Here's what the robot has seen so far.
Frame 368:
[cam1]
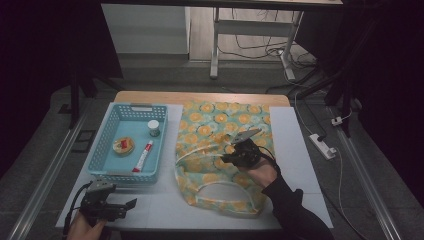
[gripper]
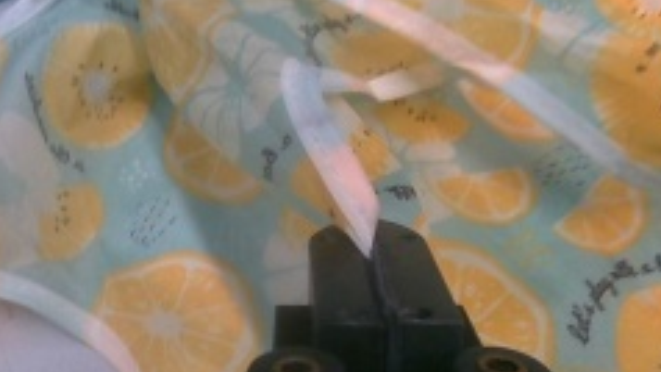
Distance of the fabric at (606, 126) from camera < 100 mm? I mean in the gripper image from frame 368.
No.
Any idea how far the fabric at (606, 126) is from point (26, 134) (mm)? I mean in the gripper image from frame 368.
Approximately 171 mm.
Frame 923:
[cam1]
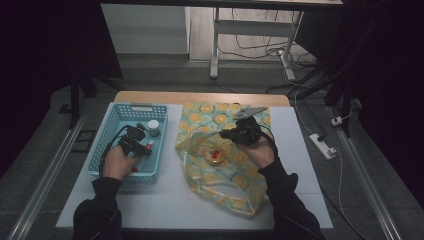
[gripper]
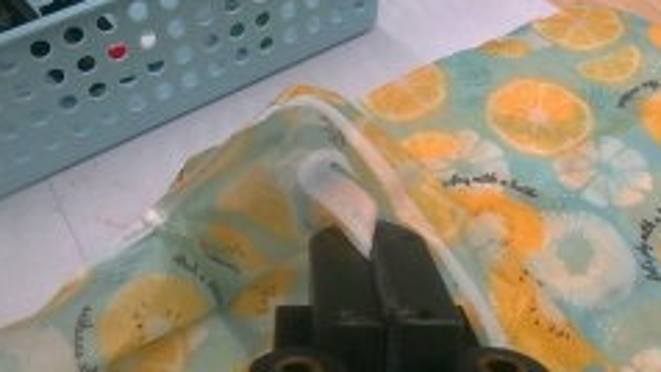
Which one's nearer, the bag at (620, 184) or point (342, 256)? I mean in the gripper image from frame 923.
Point (342, 256).
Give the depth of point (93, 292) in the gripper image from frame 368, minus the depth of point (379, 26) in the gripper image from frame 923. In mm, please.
-195 mm.
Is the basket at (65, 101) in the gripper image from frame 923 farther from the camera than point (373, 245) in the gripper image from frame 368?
Yes.
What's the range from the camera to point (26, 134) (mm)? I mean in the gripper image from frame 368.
Approximately 179 mm.
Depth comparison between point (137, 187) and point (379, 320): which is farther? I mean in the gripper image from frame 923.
Point (137, 187).
